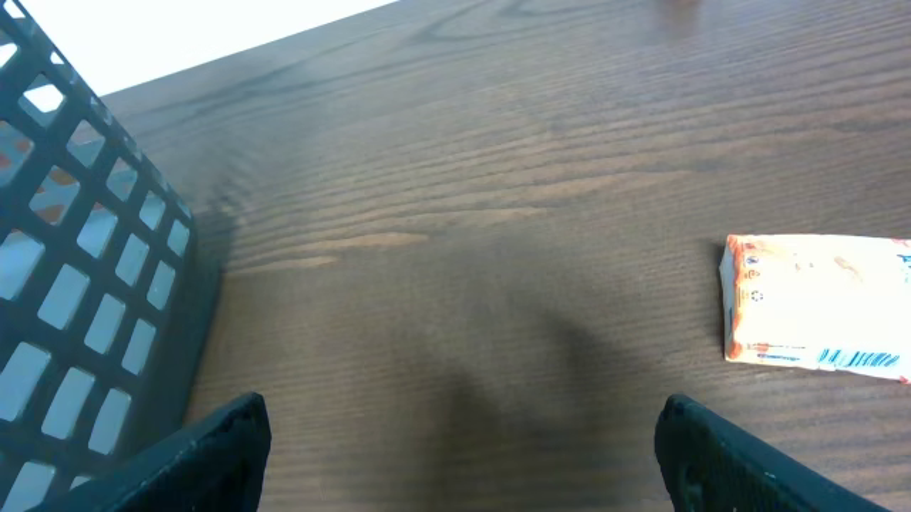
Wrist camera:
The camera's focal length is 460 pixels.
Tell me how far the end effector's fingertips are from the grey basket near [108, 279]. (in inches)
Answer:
Approximately 7.6 inches
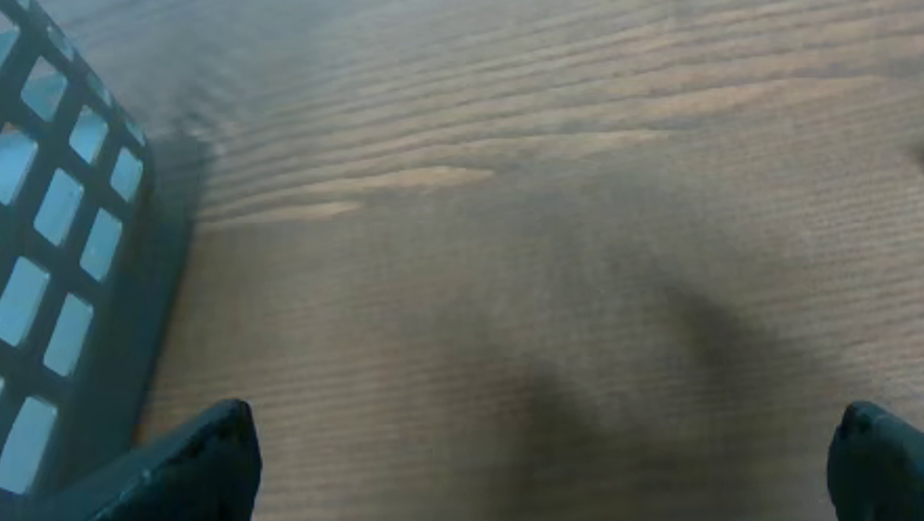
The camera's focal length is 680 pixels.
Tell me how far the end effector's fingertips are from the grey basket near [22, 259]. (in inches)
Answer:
Approximately 7.7 inches
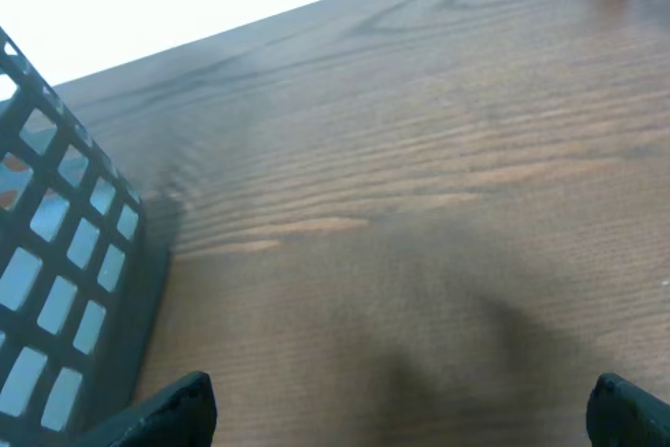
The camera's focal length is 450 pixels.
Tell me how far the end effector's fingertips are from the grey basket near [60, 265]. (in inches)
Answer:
Approximately 7.6 inches
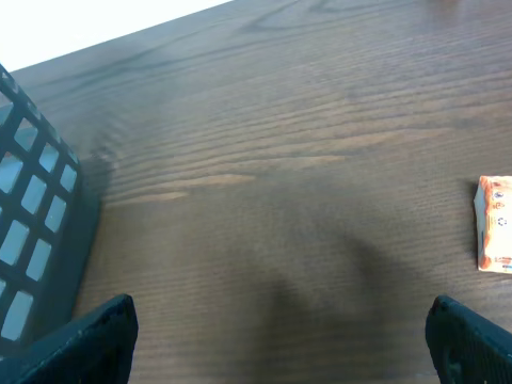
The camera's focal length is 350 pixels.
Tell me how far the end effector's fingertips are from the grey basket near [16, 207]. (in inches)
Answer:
Approximately 7.7 inches
